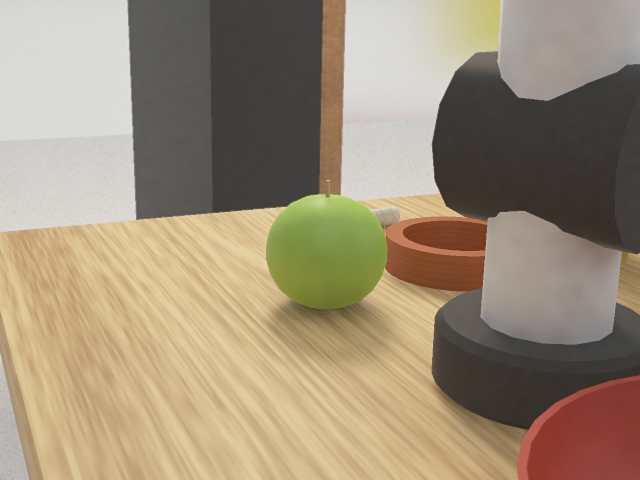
the spot at 540,390 distance from viewpoint - 39.2 centimeters
the spot at 633,341 distance from viewpoint - 41.3 centimeters
the spot at 534,412 distance from viewpoint - 39.5 centimeters
the spot at 381,170 distance from viewpoint - 410.9 centimeters
the spot at 611,111 distance from viewpoint - 36.1 centimeters
the spot at 562,30 distance from viewpoint - 37.0 centimeters
true distance the spot at 534,412 to the spot at 381,170 - 373.9 centimeters
the spot at 59,297 depth (from camera) - 55.5 centimeters
